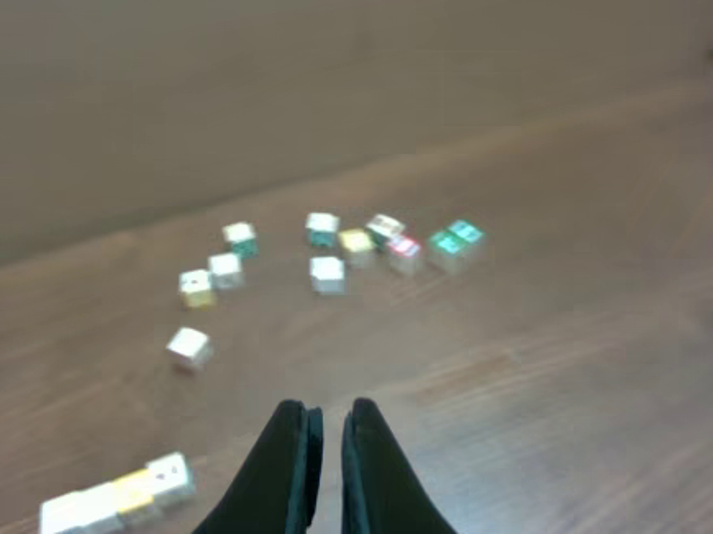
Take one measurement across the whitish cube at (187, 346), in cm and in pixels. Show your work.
Actual span ~ 4.4 cm
Opposite edges: (173, 337), (207, 360)
Span in the image = sqrt((207 - 173)**2 + (360 - 337)**2) = 41 px
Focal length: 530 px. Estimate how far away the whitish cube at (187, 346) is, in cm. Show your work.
Depth = focal length * actual span / span in the image = 530 * 4.4 / 41 = 56.9 cm
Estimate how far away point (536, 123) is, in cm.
86.7
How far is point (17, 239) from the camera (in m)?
0.737
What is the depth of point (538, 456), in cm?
47.1
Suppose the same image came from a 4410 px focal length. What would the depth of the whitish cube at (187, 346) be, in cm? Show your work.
Depth = focal length * actual span / span in the image = 4410 * 4.4 / 41 = 473.3 cm
